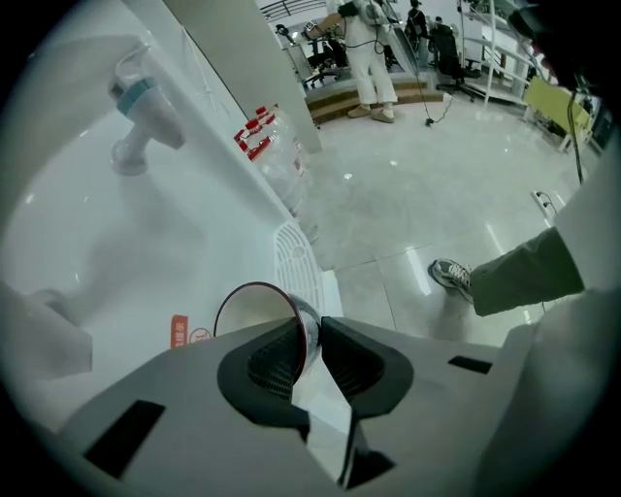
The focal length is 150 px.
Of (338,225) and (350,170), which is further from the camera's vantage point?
(350,170)

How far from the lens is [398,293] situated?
0.53 m

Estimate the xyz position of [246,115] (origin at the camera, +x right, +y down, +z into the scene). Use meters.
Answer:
(-0.498, -1.020, 0.866)

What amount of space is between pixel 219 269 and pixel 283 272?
102 mm

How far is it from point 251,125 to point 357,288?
92.7cm

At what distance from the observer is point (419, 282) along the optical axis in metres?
0.52

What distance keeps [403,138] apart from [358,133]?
16.78 inches

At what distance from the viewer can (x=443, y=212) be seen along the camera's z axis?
595 mm

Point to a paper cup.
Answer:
(255,314)

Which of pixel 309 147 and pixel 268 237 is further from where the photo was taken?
pixel 309 147

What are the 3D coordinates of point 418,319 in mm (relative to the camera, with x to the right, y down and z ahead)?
(419, 286, 460)

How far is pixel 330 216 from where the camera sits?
2.689 ft

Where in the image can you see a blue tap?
[137,100]

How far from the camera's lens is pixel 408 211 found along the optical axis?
667mm

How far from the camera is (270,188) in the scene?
0.712ft

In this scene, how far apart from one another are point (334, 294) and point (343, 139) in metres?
1.38

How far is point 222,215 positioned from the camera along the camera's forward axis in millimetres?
162

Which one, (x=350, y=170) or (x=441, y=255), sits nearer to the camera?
(x=441, y=255)

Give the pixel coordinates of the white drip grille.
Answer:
[290,255]

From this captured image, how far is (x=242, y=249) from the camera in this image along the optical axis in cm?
18.3
